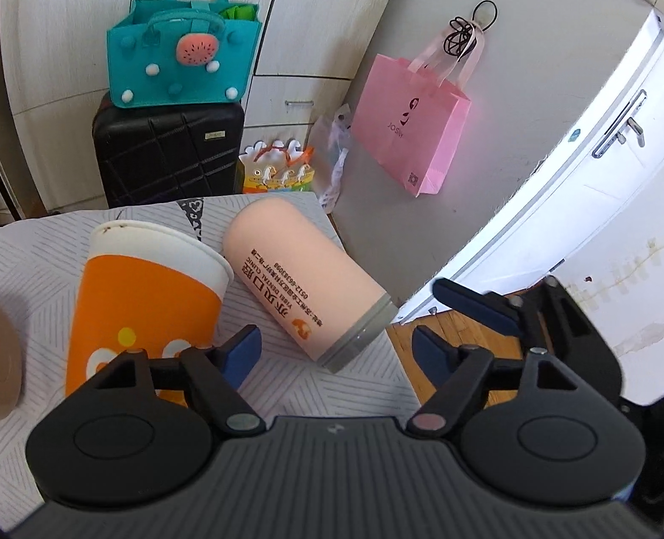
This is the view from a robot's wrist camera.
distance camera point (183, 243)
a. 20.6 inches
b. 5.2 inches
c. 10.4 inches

b

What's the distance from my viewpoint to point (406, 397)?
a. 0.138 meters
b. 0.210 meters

b

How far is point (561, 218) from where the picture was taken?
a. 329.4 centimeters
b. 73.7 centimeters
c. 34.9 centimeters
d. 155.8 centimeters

b

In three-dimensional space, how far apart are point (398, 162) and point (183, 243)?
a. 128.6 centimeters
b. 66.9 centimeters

b

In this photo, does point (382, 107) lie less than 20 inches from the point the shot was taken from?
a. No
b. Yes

a

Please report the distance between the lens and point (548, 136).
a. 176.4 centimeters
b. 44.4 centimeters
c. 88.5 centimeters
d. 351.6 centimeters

b

